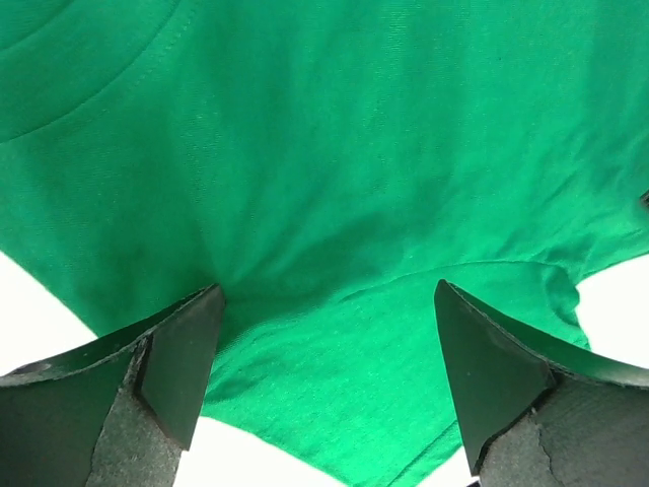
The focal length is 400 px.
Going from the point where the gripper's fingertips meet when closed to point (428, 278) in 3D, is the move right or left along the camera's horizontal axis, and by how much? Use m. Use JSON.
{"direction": "right", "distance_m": 0.046}

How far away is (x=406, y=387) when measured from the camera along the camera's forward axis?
209 mm

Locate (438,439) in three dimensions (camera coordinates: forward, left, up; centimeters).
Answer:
(23.9, -6.6, -11.8)

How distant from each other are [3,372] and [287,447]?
124 millimetres

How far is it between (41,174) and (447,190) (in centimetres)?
14.0

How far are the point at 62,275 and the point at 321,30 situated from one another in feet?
0.369

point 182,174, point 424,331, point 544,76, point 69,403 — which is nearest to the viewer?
point 69,403

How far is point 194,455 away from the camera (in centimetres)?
17.9

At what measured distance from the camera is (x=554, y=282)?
0.213m

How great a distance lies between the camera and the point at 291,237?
0.478 feet

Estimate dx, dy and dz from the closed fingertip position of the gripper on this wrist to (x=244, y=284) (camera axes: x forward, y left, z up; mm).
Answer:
(-3, 30, 4)

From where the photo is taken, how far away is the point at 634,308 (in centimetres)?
26.2

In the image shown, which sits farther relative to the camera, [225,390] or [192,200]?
[225,390]

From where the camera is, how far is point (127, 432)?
81 mm

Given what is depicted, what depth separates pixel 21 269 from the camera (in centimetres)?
12.3

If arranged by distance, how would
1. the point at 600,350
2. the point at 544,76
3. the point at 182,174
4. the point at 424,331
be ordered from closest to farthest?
the point at 182,174 → the point at 544,76 → the point at 424,331 → the point at 600,350

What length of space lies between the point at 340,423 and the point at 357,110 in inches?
6.06

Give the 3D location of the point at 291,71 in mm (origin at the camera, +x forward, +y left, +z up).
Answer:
(125, 12, 55)

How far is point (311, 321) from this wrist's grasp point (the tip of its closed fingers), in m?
0.020

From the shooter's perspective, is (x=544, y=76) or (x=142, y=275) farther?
(x=544, y=76)

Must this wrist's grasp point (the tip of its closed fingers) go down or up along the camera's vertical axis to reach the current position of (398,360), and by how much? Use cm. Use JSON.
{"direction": "down", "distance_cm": 3.9}

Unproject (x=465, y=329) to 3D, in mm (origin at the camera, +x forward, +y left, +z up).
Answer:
(115, -39, -24)

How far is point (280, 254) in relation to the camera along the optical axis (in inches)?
5.76

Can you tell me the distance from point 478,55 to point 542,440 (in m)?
0.129

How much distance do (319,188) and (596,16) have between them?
130mm

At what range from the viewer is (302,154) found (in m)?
0.137

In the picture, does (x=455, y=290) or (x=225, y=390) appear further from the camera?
(x=225, y=390)
